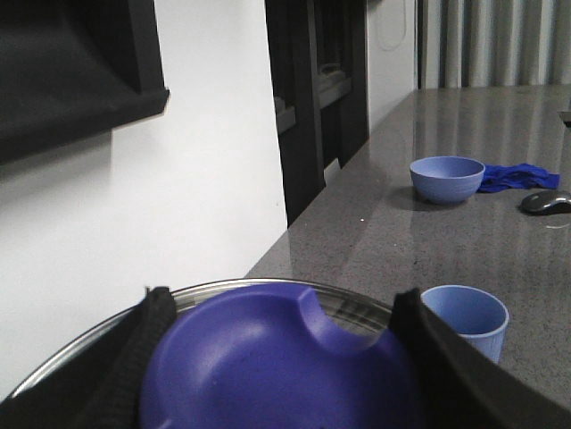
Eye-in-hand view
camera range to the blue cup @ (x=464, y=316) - 44.8 cm
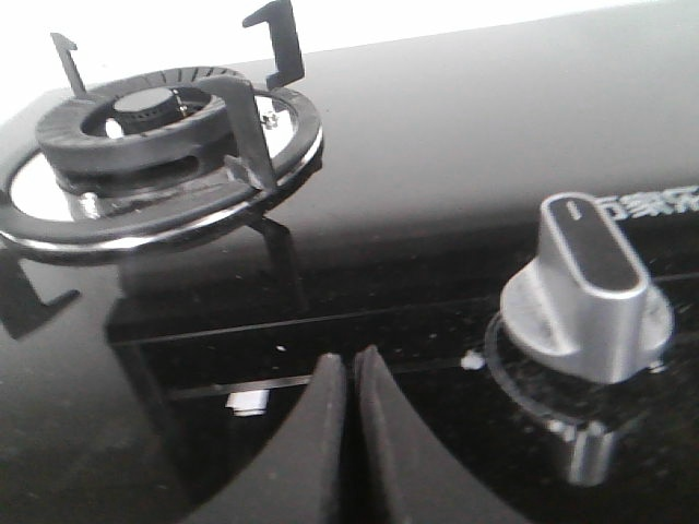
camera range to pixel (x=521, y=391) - 16.3 cm
